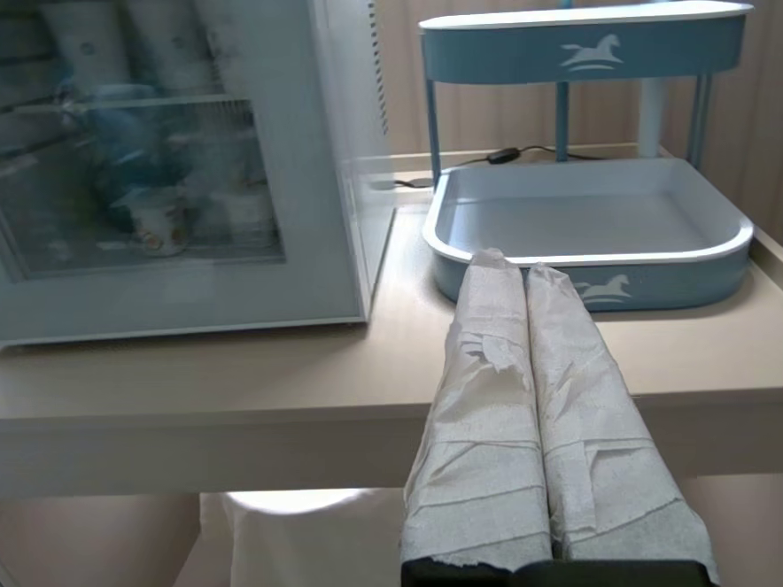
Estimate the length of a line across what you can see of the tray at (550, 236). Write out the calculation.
Real size ≈ 33.0 cm
Endpoints: (426, 241), (753, 230)
Size in pixels = sqrt((753 - 426)^2 + (241 - 230)^2) = 327 px
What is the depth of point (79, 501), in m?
0.690
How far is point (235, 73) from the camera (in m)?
0.437
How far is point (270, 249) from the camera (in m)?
0.514
